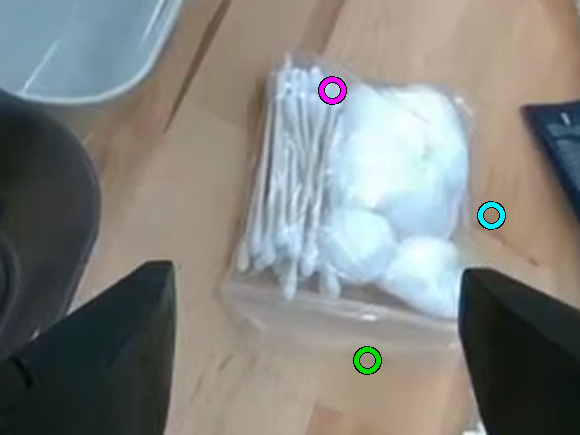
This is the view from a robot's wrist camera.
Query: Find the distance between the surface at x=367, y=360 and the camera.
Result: I'd say 27.6 cm.
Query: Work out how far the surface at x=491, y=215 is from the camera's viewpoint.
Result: Depth: 31.8 cm.
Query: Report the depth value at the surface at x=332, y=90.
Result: It's 27.8 cm away.
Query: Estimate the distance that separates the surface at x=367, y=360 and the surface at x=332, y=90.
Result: I get 10.0 cm.
